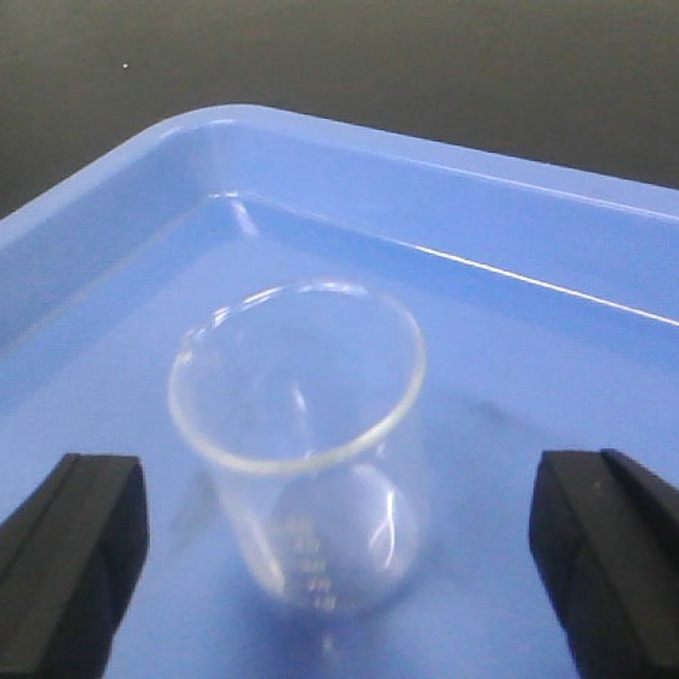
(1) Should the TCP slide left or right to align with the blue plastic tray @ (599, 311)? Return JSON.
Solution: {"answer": "right"}
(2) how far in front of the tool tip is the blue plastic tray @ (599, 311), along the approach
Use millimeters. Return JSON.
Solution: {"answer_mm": 96}
